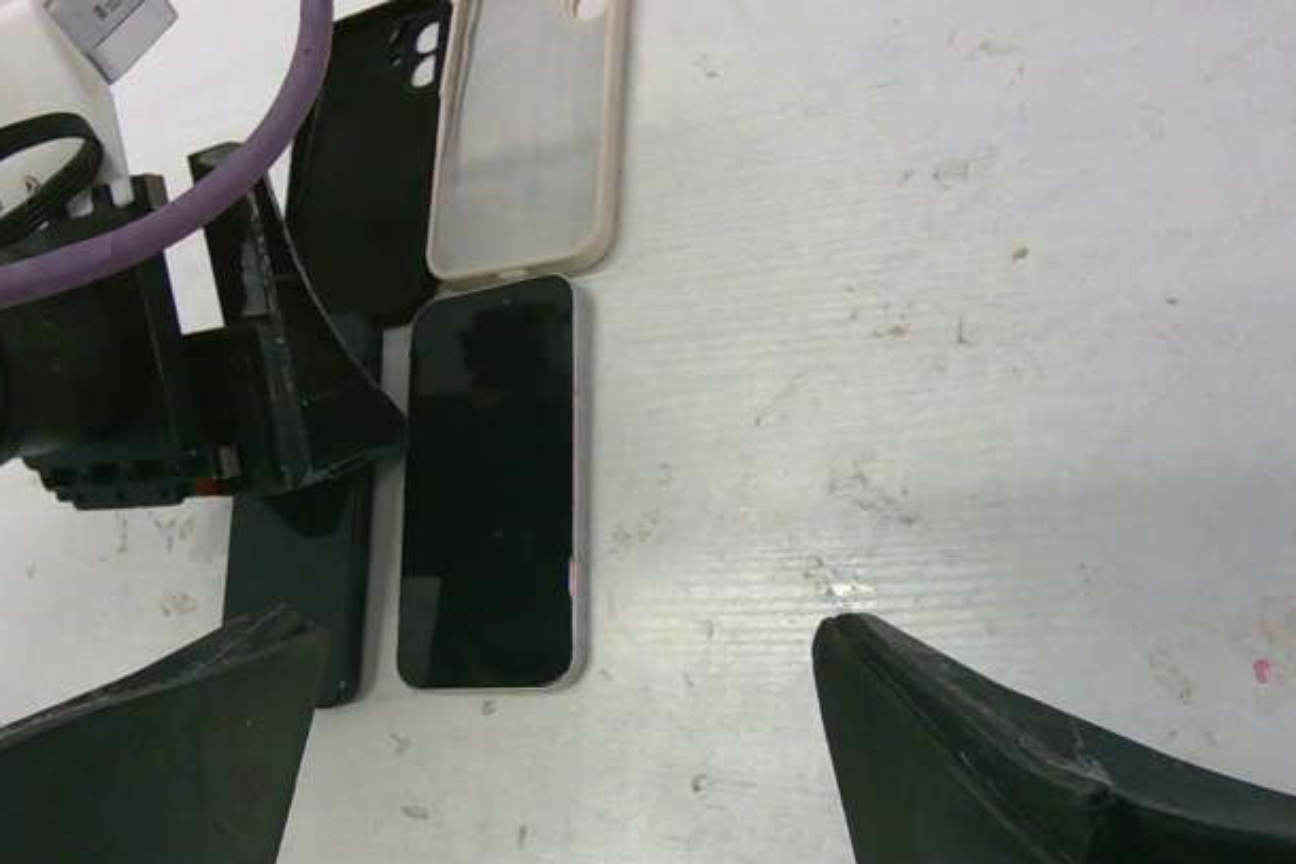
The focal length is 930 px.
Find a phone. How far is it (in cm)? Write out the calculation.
Position in the image: (496, 409)
Endpoints: (491, 688), (493, 288)
Size in the image = sqrt((493 - 491)**2 + (688 - 288)**2) = 400 px
Real size ~ 14.5 cm
Distance = focal length * real size / size in the image = 930 * 14.5 / 400 = 33.7 cm
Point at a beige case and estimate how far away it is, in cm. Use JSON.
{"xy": [533, 69], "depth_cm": 36.8}
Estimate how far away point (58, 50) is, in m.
0.25
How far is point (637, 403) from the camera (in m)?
0.32
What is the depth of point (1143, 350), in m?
0.25
